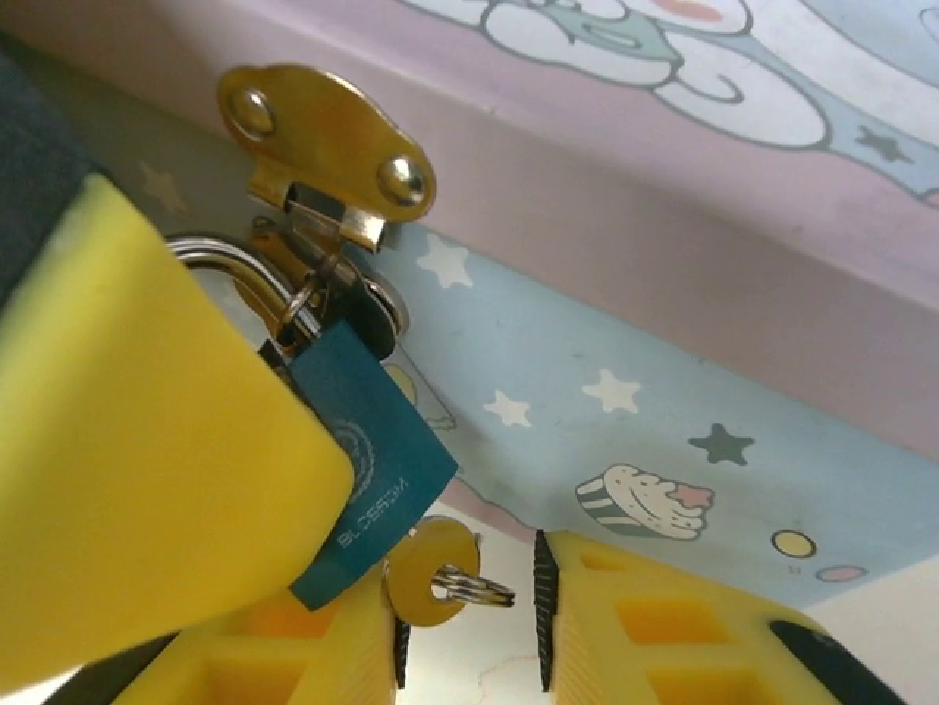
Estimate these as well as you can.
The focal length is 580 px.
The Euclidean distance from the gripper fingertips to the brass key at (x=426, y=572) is 2.3 centimetres.
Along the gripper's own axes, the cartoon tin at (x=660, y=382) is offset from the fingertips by 2.1 centimetres right, 4.0 centimetres up and 1.2 centimetres back.
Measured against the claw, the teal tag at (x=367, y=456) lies left.
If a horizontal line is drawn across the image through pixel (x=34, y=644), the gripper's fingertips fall above it.
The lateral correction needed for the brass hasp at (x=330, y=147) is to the left.
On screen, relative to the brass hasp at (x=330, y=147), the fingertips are lower.
